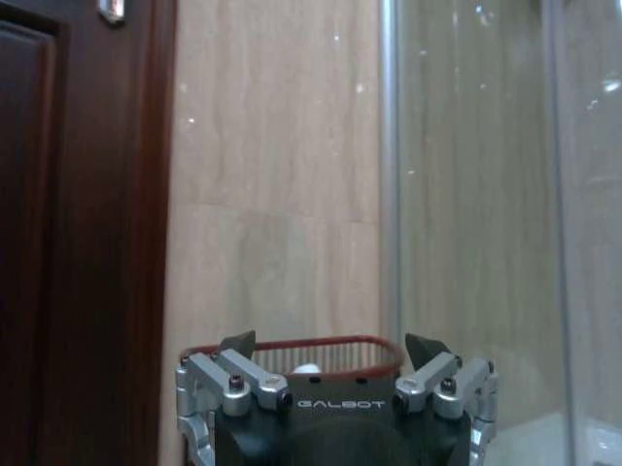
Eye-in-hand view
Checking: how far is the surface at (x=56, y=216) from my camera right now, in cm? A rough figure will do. about 57 centimeters
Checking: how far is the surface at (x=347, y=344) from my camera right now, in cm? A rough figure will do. about 67 centimeters
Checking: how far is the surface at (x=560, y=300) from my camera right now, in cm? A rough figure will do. about 112 centimeters
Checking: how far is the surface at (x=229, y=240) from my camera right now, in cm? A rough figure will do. about 61 centimeters
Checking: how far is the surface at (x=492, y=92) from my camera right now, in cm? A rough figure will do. about 106 centimeters
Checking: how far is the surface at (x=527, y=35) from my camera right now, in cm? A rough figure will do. about 119 centimeters
